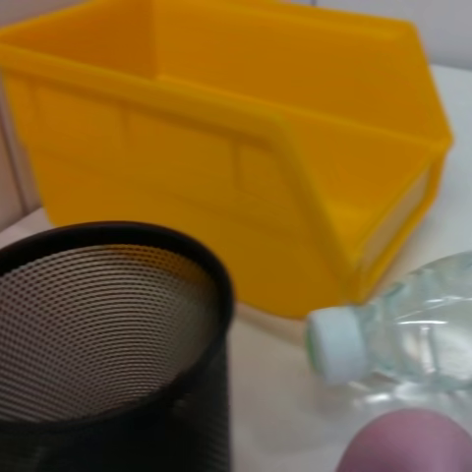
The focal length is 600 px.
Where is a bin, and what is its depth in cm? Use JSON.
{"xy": [276, 132], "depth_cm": 23.1}
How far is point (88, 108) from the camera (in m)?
0.285
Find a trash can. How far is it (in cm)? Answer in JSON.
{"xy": [104, 319], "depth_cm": 20.9}
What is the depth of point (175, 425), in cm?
15.5
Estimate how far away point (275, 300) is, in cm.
30.1
